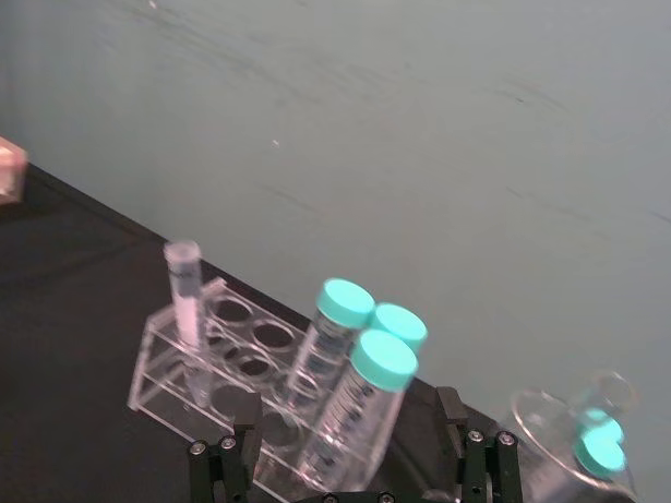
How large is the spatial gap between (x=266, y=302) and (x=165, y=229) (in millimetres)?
578

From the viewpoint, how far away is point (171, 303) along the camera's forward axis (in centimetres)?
39.2

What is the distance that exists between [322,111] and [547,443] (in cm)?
62.7

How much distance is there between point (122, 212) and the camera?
3.114 feet

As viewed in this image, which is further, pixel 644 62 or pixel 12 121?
pixel 12 121

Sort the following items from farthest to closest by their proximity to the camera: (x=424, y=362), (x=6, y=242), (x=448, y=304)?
(x=424, y=362) > (x=448, y=304) > (x=6, y=242)

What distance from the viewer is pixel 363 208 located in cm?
77.1

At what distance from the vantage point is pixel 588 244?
0.669m

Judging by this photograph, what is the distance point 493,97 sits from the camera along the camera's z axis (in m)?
0.651

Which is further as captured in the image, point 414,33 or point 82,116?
point 82,116

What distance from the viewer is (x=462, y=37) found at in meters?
0.641

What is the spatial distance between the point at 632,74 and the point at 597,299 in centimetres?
33.5

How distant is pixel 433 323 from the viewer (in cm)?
79.9

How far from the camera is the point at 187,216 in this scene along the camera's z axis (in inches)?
35.33

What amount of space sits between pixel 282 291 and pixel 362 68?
1.475 feet

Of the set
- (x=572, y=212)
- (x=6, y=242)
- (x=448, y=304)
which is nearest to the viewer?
(x=6, y=242)

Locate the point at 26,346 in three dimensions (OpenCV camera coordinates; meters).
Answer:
(-0.218, 0.067, 0.297)

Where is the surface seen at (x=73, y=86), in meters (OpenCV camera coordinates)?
(-0.544, -0.343, 0.880)

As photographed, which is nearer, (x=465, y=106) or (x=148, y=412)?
(x=148, y=412)

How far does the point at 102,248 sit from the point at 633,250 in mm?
721

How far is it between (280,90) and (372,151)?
196 millimetres

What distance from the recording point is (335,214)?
0.790 m

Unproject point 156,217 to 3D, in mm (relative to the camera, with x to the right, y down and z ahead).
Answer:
(-388, -73, 924)
